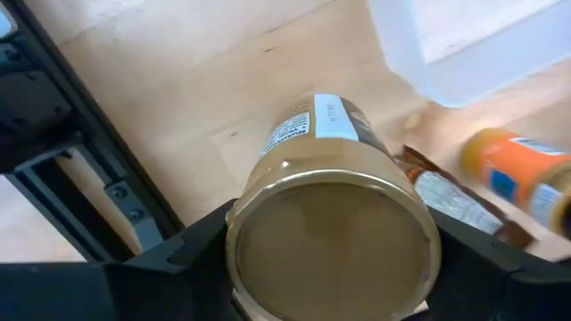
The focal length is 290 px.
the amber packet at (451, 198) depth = 6.7 inches
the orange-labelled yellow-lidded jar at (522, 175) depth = 7.4 inches
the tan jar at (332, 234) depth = 3.0 inches
